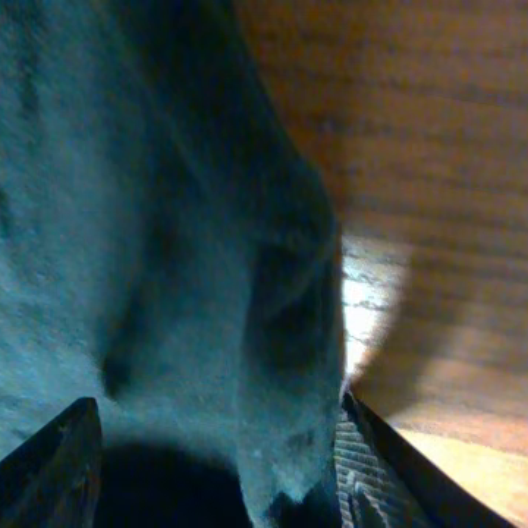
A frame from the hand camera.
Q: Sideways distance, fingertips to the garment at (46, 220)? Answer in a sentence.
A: I'd say 2.9 cm left.
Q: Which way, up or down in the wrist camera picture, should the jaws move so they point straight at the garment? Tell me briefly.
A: Up in the wrist-cam view.
